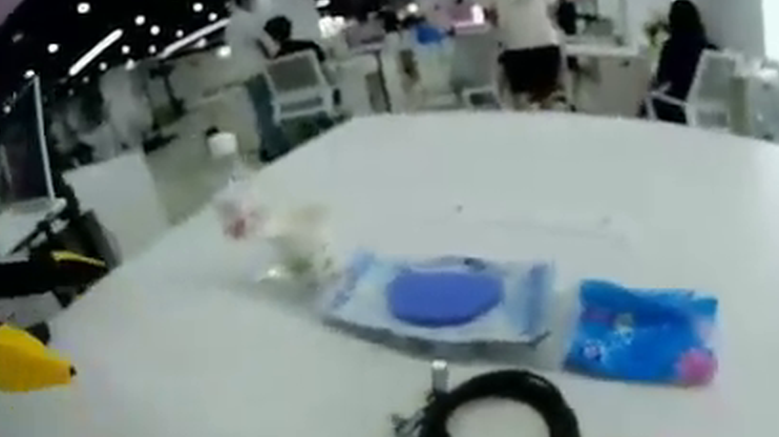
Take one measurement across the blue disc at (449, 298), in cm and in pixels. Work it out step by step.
Physical size ≈ 10.2 cm
Edges: (388, 298), (501, 298)
Apparent size = 501 - 388 = 113 px
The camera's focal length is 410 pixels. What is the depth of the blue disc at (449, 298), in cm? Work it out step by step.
Depth = focal length · physical size / apparent size = 410 · 10.2 / 113 = 37.0 cm
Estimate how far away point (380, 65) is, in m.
3.27
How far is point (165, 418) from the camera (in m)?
0.31
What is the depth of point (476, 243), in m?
0.44
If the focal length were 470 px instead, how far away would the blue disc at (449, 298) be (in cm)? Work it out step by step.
Depth = focal length · physical size / apparent size = 470 · 10.2 / 113 = 42.4 cm
